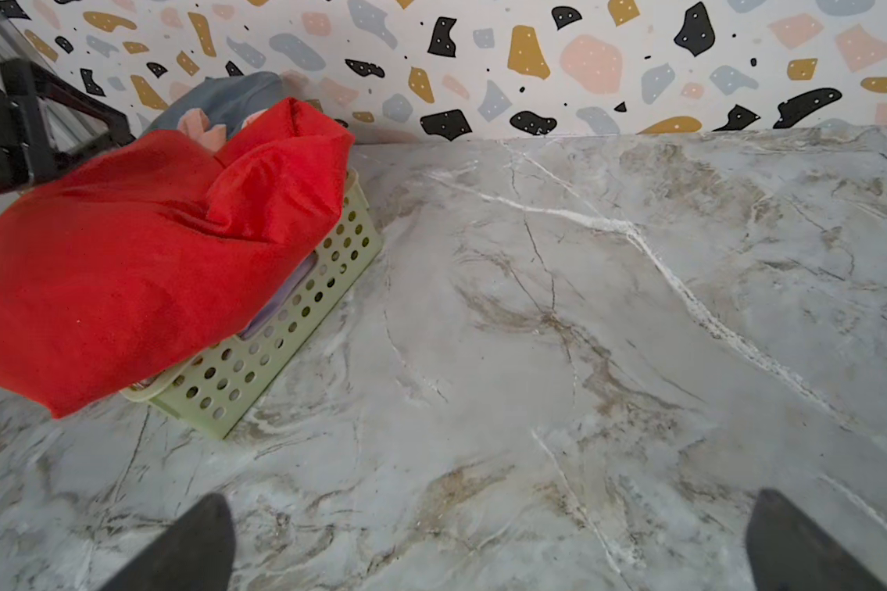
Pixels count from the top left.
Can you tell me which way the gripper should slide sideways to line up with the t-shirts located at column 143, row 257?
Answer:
Left
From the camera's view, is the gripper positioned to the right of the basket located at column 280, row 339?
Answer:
Yes
